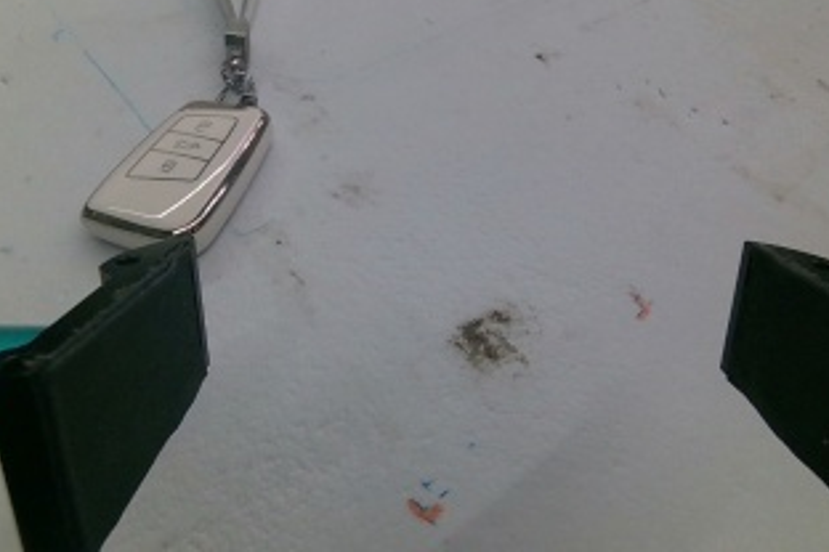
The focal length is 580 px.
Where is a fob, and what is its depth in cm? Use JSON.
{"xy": [168, 195], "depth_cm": 18.2}
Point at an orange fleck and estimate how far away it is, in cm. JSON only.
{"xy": [429, 513], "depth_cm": 14.7}
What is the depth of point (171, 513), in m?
0.141
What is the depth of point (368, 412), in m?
0.162
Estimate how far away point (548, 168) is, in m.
0.230
